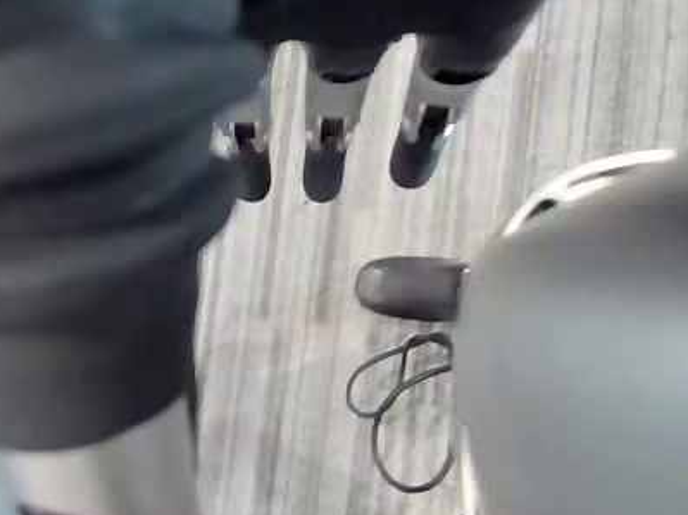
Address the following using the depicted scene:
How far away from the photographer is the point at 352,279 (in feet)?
1.998

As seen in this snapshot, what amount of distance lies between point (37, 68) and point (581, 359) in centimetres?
6.5

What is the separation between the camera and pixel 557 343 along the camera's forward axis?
6.9 cm

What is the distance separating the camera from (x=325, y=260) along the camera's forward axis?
615 millimetres

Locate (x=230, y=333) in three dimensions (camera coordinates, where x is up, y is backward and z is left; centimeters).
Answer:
(-9.3, -62.7, 14.1)

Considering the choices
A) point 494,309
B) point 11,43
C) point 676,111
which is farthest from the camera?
point 676,111

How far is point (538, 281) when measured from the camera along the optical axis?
0.247ft

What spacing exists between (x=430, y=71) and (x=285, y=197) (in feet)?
1.650

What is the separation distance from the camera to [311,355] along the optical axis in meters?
0.609

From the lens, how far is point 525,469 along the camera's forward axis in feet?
0.233

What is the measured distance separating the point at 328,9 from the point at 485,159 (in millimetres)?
550

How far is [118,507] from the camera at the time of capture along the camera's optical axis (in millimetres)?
58

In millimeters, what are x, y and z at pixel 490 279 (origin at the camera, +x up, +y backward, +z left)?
(-4, -87, -23)

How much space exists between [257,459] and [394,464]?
15.8 centimetres

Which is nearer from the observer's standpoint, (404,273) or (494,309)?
(494,309)

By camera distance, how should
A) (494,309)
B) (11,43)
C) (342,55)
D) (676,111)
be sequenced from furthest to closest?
(676,111)
(342,55)
(494,309)
(11,43)

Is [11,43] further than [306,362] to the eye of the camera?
No

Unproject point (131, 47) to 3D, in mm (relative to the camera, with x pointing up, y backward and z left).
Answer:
(18, -43, 18)

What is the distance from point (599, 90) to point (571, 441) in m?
0.608

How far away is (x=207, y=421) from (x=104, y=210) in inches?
24.74

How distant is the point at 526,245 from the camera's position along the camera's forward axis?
80 millimetres

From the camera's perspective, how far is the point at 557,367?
0.068 metres

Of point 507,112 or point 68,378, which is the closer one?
point 68,378
